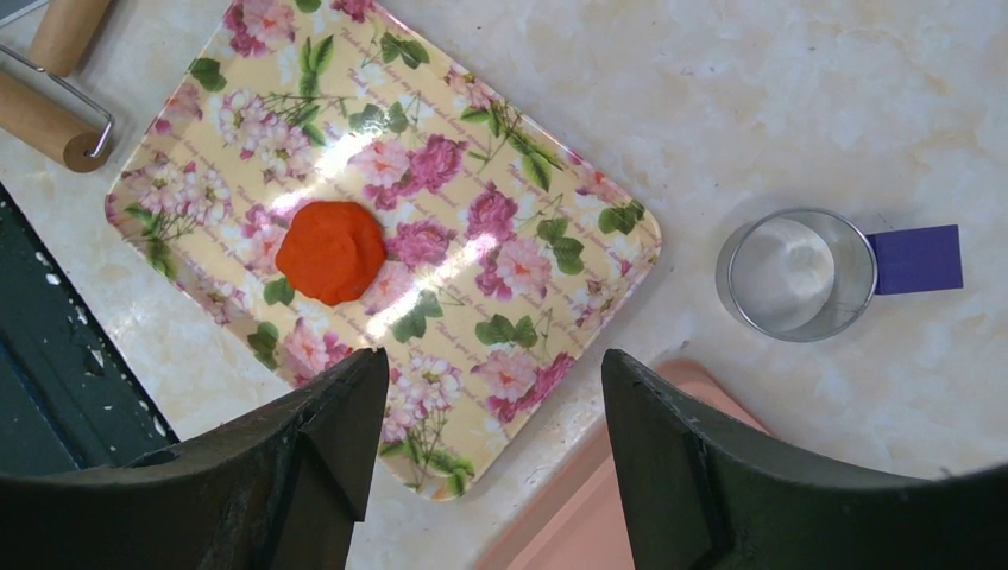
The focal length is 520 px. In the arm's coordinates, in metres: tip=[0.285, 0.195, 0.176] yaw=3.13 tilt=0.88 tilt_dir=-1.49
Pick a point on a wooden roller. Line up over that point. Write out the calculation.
Wooden roller: at (36, 119)
Spot straight below the gripper: (523, 325)
Gap right in the picture: about -0.303 m
Gap up in the picture: about 0.125 m
Picture right, in the arm's axes = (cos(yaw), sin(yaw)) = (cos(3.13), sin(3.13)) = (-1.000, 0.012)
Picture up, in the arm's axes = (-sin(yaw), cos(yaw)) = (-0.012, -1.000)
Move = gap right * picture right + gap up * picture up = -0.303 * (-1.000, 0.012) + 0.125 * (-0.012, -1.000) = (0.301, -0.129) m
Goal = tip + move = (0.285, 0.195) + (0.301, -0.129) = (0.586, 0.066) m
Length of the move = sqrt(0.301^2 + (-0.129)^2) = 0.327 m
Lined up already (within 0.02 m)? 0.327 >= 0.02, so no
